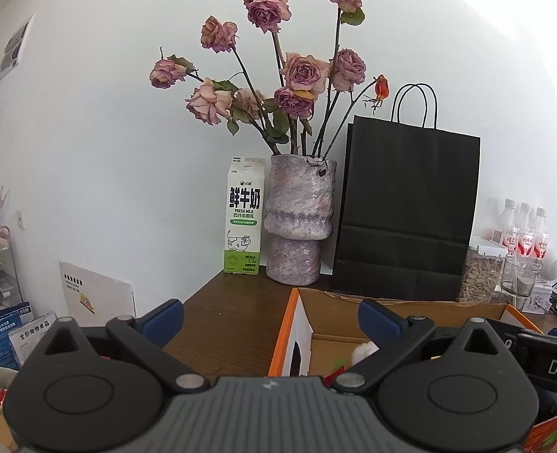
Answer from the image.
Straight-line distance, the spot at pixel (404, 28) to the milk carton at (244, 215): 58.8 centimetres.
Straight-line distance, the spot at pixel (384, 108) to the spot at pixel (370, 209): 23.7 centimetres.
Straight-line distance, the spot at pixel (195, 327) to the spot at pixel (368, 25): 71.5 centimetres.
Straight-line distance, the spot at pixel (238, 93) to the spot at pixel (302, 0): 33.5 centimetres.
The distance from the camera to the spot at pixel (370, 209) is 47.4 centimetres.
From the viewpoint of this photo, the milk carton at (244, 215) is 53.7 centimetres away.
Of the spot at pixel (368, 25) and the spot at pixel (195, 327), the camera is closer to the spot at pixel (195, 327).
